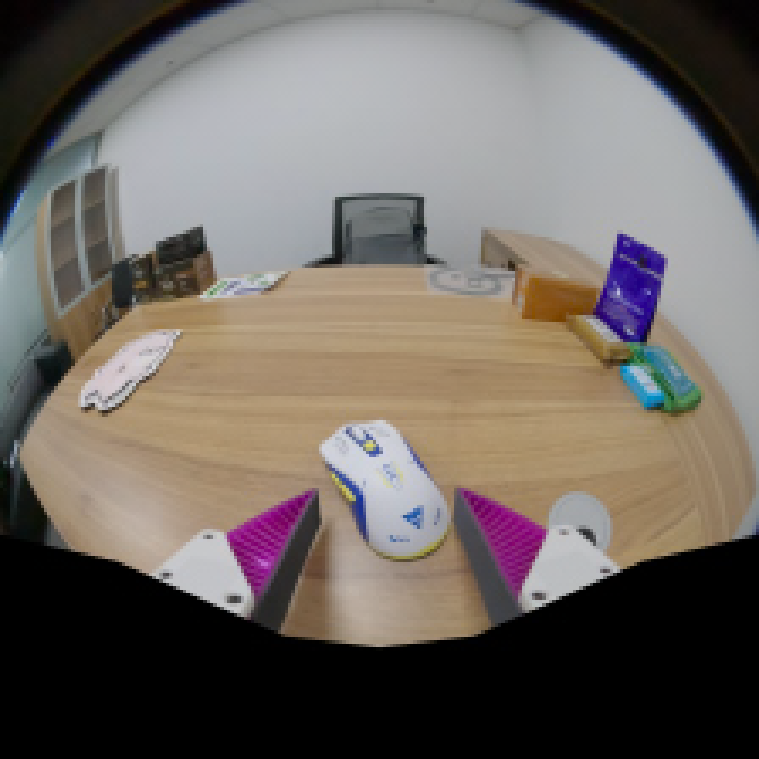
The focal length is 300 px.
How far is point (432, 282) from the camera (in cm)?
57.0
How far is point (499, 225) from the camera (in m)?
1.44
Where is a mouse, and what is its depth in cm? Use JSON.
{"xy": [398, 509], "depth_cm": 17.5}
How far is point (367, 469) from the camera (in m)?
0.20
